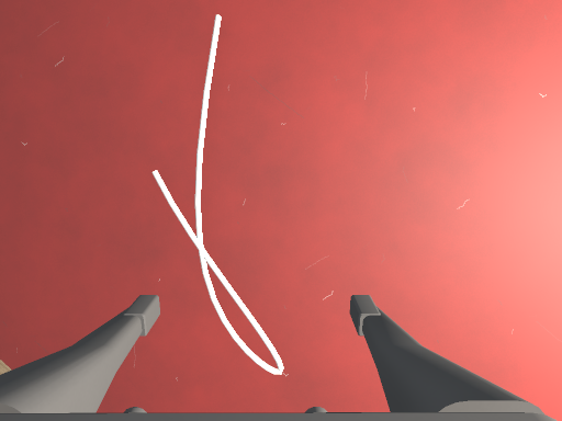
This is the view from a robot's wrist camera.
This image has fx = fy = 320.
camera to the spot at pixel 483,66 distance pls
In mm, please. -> I'd estimate 200 millimetres.
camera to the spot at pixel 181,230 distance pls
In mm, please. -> I'd estimate 220 millimetres.
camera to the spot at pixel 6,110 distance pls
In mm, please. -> I'd estimate 226 millimetres.
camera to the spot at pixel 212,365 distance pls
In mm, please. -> I'd estimate 224 millimetres.
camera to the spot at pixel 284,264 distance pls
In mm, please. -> I'd estimate 216 millimetres.
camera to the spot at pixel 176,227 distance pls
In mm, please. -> I'd estimate 221 millimetres.
